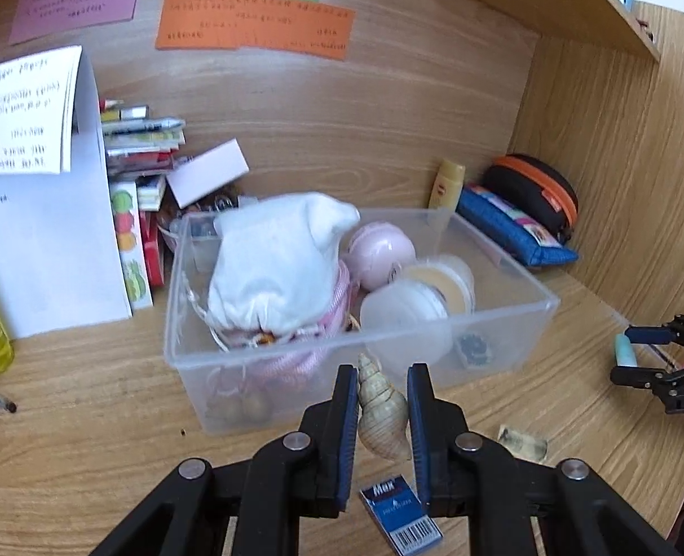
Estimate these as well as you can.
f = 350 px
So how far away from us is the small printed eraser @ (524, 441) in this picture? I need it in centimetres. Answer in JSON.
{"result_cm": 19.0}
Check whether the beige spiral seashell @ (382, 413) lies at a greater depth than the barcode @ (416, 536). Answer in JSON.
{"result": false}
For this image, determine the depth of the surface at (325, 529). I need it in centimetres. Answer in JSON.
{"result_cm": 14.7}
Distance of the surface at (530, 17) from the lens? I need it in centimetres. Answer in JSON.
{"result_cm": 33.0}
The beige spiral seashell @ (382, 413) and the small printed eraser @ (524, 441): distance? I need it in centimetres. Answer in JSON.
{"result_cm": 15.0}
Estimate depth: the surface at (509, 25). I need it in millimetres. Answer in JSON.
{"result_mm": 371}
